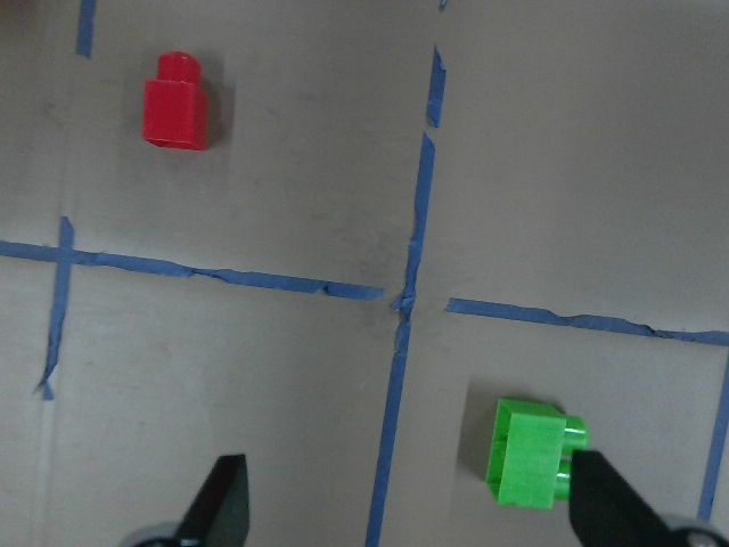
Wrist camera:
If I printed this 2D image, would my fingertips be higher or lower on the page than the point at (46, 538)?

The fingertips are higher in the 2D image.

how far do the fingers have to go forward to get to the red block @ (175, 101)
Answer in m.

0.182 m or so.

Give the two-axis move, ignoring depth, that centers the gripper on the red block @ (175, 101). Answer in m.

Go 0.130 m left and 0.144 m up.

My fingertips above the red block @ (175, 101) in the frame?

No.

